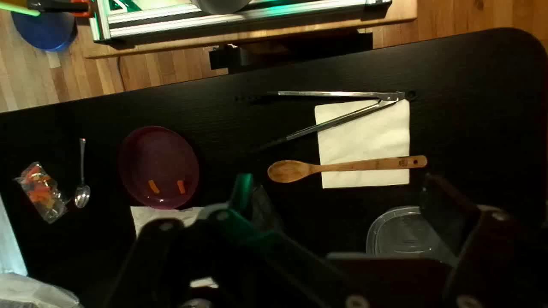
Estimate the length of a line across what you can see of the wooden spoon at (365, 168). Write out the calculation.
Real size ≈ 30.0 cm
Opposite edges: (267, 172), (425, 166)
Size in the image = √((425 − 267)² + (172 − 166)²) = 158 px
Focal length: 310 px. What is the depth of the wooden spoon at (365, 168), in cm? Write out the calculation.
Distance = focal length × real size ÷ size in the image = 310 × 30.0 ÷ 158 = 58.9 cm
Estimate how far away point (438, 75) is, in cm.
54.7
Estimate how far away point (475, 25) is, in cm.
115.1
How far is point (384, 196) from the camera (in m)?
0.613
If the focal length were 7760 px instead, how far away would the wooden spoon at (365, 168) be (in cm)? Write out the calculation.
Distance = focal length × real size ÷ size in the image = 7760 × 30.0 ÷ 158 = 1473.4 cm
